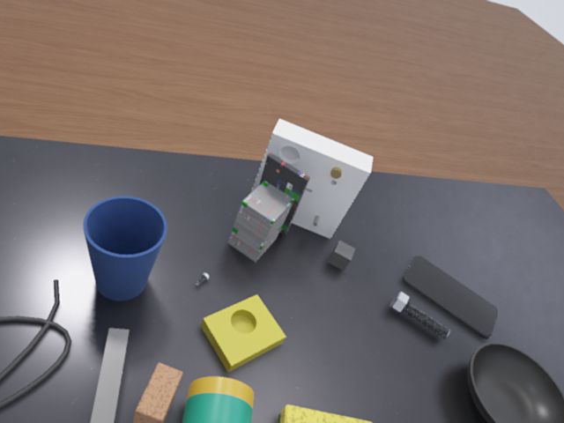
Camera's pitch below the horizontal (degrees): 42
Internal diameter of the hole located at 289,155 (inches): 1
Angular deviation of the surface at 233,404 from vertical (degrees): 75
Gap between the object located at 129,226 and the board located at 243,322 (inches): 3
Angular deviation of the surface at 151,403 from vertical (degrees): 90
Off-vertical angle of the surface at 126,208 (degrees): 7
